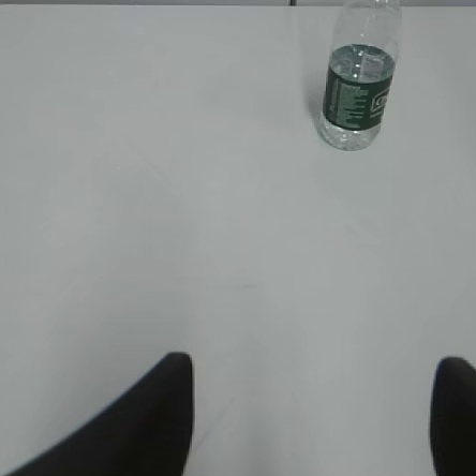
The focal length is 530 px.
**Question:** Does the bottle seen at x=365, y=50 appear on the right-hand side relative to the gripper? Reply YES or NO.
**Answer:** YES

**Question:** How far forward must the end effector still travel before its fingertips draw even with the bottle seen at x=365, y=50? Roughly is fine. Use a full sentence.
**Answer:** The forward offset of the bottle seen at x=365, y=50 from the gripper's fingertips along the approach axis is 14 inches.

